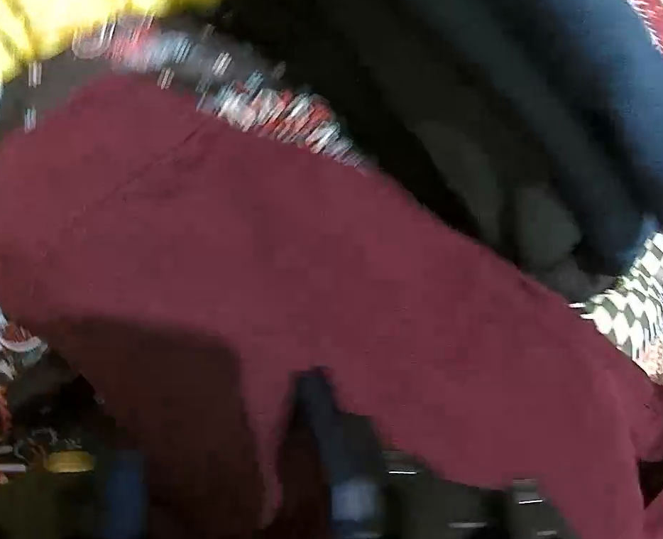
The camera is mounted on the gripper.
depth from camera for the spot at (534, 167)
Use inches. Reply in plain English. The depth of the spot at (534, 167) is 7.4 in.
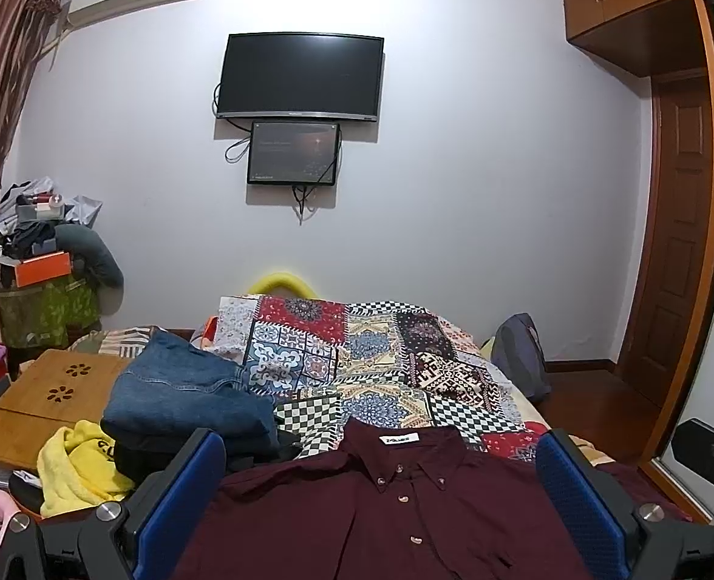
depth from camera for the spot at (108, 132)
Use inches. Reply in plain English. The depth of the spot at (108, 132) is 56.8 in.
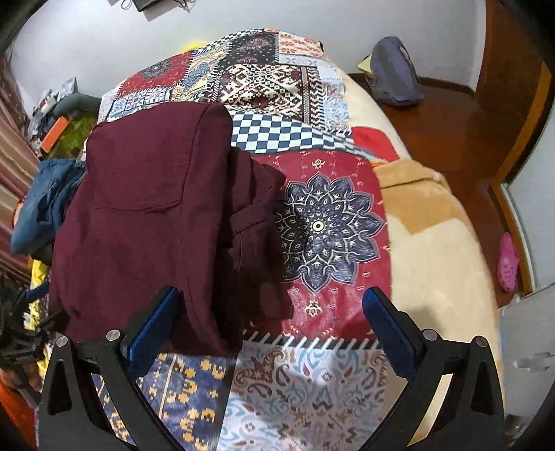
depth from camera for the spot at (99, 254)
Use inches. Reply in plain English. The depth of the spot at (99, 254) is 4.7 in.
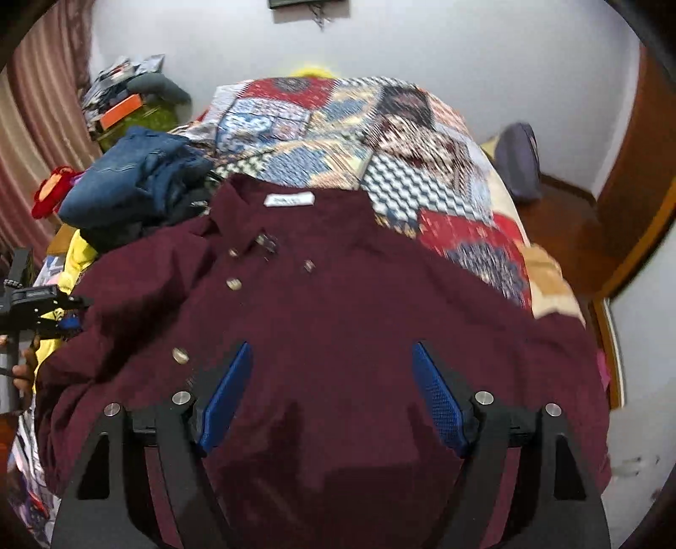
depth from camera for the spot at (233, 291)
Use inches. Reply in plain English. The depth of the spot at (233, 291) is 9.2 in.
